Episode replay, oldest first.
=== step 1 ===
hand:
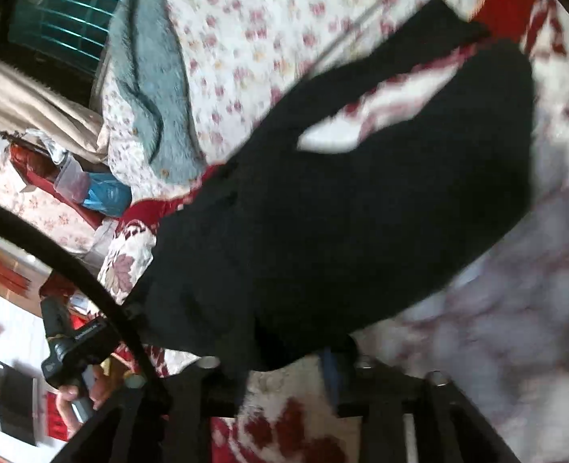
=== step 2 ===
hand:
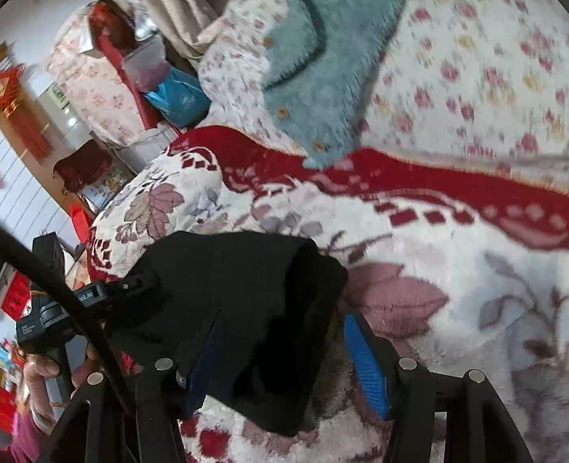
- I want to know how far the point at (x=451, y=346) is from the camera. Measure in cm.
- The distance between the lens and the point at (x=451, y=346) is 12.0 cm.
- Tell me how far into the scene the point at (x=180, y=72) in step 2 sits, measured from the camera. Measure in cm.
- The distance from the camera to the point at (x=180, y=72) in step 2 is 85.1 cm.
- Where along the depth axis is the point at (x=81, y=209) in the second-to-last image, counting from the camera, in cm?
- In camera coordinates, the point at (x=81, y=209) in the second-to-last image has a depth of 94.7 cm.
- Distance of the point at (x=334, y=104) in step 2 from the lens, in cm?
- The camera sees the point at (x=334, y=104) in step 2 at a depth of 35.3 cm.
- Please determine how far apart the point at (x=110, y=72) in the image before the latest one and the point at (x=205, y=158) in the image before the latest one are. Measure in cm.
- The distance from the point at (x=110, y=72) in the image before the latest one to the point at (x=205, y=158) in the image before the latest one is 50.1 cm.
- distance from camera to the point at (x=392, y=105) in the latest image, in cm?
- The image puts the point at (x=392, y=105) in the latest image at a depth of 30.9 cm.
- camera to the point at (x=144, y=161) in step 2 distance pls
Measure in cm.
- The distance between the lens and the point at (x=144, y=161) in step 2 is 134.0 cm.
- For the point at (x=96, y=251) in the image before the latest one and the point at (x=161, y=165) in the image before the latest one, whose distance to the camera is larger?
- Of the point at (x=96, y=251) in the image before the latest one and the point at (x=161, y=165) in the image before the latest one, the camera is farther from the point at (x=96, y=251) in the image before the latest one.
